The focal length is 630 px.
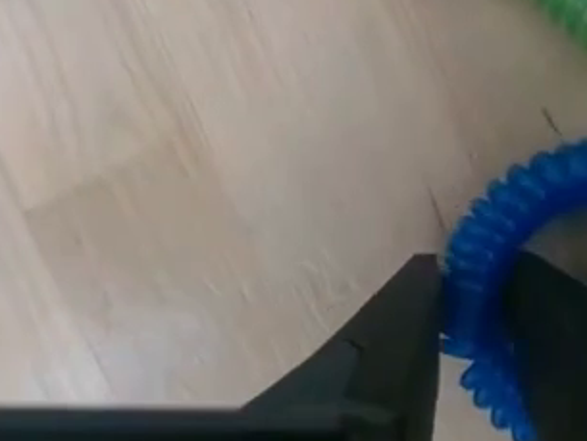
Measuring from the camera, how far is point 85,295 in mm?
126

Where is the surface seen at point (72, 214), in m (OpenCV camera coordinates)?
(-0.038, -0.001, 0.121)

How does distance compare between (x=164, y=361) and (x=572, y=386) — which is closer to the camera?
(x=572, y=386)

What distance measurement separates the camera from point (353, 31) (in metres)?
0.096

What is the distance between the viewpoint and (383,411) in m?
0.059

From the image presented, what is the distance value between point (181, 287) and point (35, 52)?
4.7 cm

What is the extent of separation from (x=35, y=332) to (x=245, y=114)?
0.200ft

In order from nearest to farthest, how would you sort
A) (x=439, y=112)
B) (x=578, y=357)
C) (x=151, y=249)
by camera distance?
(x=578, y=357)
(x=439, y=112)
(x=151, y=249)

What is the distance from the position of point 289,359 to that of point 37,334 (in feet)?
0.166

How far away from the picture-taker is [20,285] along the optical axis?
13.0 cm

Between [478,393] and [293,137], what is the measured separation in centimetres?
5.0

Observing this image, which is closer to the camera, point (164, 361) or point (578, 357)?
point (578, 357)

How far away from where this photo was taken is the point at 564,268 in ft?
0.292

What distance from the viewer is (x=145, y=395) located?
0.126m

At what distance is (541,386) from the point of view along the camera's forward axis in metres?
0.085

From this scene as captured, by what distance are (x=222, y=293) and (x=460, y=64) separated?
5.7 centimetres

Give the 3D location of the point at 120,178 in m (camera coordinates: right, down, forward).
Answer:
(-0.029, -0.008, 0.117)

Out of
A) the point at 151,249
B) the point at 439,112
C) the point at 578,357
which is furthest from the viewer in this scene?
the point at 151,249

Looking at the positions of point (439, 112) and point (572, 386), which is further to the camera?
point (439, 112)

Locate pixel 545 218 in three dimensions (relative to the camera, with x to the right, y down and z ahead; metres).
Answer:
(0.036, 0.000, 0.086)

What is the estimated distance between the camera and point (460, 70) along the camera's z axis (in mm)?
91

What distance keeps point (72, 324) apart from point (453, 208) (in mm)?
76

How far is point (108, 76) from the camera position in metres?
0.112
